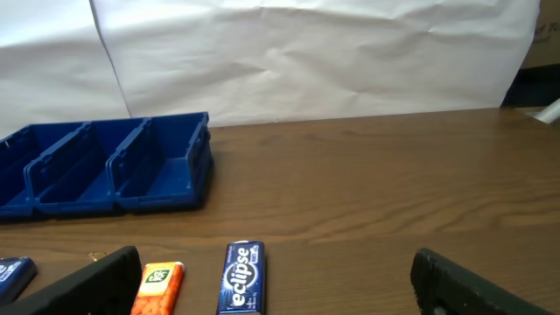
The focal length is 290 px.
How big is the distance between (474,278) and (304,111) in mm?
547

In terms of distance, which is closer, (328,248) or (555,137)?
(328,248)

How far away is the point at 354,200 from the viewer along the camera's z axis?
382 mm

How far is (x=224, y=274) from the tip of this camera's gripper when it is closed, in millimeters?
188

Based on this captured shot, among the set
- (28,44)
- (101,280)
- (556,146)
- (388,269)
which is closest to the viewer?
(101,280)

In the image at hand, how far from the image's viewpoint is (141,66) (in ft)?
1.760

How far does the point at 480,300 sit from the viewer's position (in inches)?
2.63

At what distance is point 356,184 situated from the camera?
0.415 meters

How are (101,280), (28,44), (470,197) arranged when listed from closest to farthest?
(101,280) → (470,197) → (28,44)

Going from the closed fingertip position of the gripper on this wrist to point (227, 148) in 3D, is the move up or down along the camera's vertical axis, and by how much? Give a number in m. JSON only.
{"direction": "up", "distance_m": 0.053}

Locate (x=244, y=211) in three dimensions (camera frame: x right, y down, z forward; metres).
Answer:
(-0.044, 0.067, 0.377)

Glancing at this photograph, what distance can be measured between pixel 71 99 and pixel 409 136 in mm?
666

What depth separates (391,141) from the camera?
0.522 m

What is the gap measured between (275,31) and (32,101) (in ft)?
1.654

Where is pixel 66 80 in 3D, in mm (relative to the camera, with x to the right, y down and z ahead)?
(-407, -155, 547)

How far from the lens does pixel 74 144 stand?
413 mm

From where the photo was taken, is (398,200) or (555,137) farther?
(555,137)

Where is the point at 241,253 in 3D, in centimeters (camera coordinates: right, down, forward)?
(-3.6, 9.3, 28.5)

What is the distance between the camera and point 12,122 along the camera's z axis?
23.41 inches

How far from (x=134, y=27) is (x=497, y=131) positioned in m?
0.690

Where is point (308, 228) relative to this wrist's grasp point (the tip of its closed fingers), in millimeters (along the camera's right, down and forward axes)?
(36, 52, 244)

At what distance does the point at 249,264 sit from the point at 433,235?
0.209 metres

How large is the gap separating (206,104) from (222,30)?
14.8 cm

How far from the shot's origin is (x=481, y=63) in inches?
22.63

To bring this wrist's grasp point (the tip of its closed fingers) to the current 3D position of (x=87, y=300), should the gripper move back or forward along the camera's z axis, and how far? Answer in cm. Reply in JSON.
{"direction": "back", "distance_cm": 2.8}

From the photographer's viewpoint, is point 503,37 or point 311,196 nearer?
point 311,196

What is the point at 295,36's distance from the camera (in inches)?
20.42
